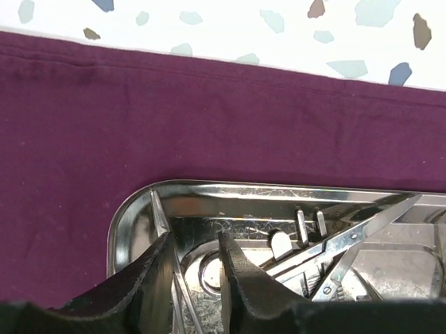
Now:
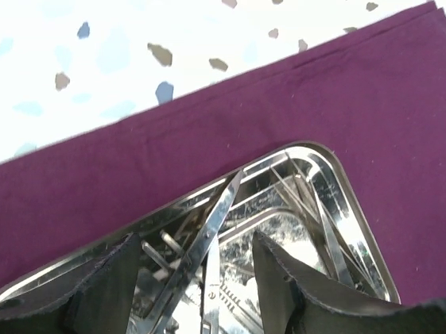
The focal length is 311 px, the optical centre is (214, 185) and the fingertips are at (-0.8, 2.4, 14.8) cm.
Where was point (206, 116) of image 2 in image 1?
[426, 121]
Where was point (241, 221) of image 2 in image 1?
[390, 240]
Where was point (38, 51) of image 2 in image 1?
out of view
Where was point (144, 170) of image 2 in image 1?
[340, 142]
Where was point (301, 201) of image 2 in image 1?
out of view
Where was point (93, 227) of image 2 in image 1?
[265, 167]
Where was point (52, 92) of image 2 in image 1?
[302, 17]
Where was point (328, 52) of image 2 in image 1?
out of view
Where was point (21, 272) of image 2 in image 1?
[185, 173]
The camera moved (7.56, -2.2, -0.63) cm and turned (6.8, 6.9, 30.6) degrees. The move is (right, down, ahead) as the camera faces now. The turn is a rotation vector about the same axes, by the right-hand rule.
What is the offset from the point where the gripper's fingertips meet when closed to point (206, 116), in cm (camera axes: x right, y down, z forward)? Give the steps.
In image 1: (426, 121)
Lens distortion: small
Corrected for the turn = (426, 121) rotated by (-6.8, -6.9, -30.6) degrees = (325, 80)
Parallax in x = 325 − 206 = 119 px
Pixels from centre = 325 − 214 = 111 px
Depth = (focal length × move right − pixels from centre × move ahead) / parallax = (311 × 7.56 − 111 × (-0.63)) / 119 = (2351.16 − (-69.93)) / 119 = 2421.09 / 119 = 20.3 cm
Right of the camera = (x − centre x) × depth / focal length = (206 − 214) × 20.3 / 311 = -0.5 cm
Down from the camera = (y − centre y) × depth / focal length = (116 − 185) × 20.3 / 311 = -4.5 cm
Offset = (right, down, depth) − fingertips = (-0.5, -4.5, 20.3) − (-0.8, 2.4, 14.8) = (0.3, -6.9, 5.5) cm
Between the fingers? no
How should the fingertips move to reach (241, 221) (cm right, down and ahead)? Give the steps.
In image 1: (390, 240)
Lens distortion: small
Corrected for the turn = (390, 240) rotated by (-6.8, -6.9, -30.6) degrees = (359, 189)
Parallax in x = 359 − 241 = 118 px
Pixels from centre = 359 − 214 = 145 px
Depth = (focal length × move right − pixels from centre × move ahead) / parallax = (311 × 7.56 − 145 × (-0.63)) / 118 = (2351.16 − (-91.35)) / 118 = 2442.51 / 118 = 20.7 cm
Right of the camera = (x − centre x) × depth / focal length = (241 − 214) × 20.7 / 311 = 1.8 cm
Down from the camera = (y − centre y) × depth / focal length = (221 − 185) × 20.7 / 311 = 2.4 cm
Offset = (right, down, depth) − fingertips = (1.8, 2.4, 20.7) − (-0.8, 2.4, 14.8) = (2.6, 0.0, 5.9) cm
Between the fingers? no
